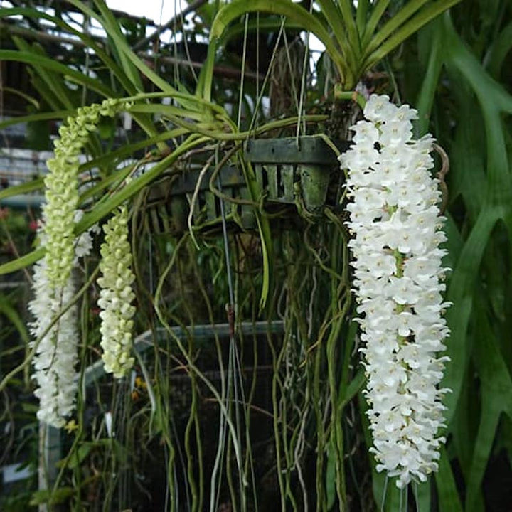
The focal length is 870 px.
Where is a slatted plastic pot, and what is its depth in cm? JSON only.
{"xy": [205, 204], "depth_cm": 77.2}
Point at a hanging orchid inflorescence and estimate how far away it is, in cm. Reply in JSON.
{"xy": [397, 285], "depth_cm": 58.3}
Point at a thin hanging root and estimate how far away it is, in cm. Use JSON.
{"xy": [195, 198], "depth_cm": 74.1}
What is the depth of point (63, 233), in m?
0.653
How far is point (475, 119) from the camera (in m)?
0.830
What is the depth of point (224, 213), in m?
0.726
